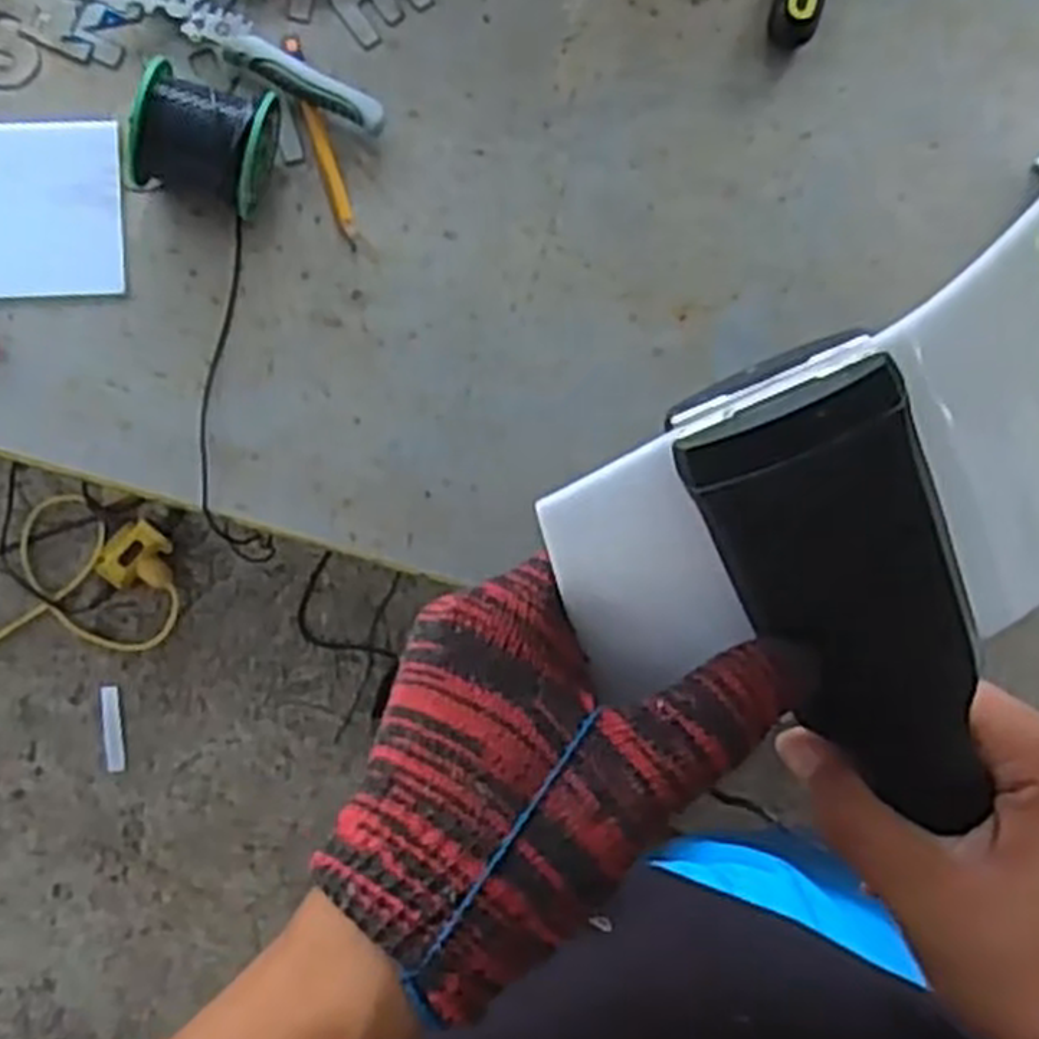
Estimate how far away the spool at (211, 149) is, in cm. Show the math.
Edge pixels: (127, 118), (275, 163)
Real size across the line of sight: about 8.7 cm
Apparent size = sqrt((275 - 127)^2 + (163 - 118)^2) = 155 px
Focal length: about 1140 px
Distance from the camera = focal length * real size / apparent size = 1140 * 8.7 / 155 = 64.0 cm
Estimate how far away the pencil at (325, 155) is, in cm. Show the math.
Edge pixels: (285, 37), (354, 248)
Real size across the line of sight: about 13.2 cm
Apparent size = sqrt((354 - 285)^2 + (248 - 37)^2) = 222 px
Distance from the camera = focal length * real size / apparent size = 1140 * 13.2 / 222 = 67.8 cm
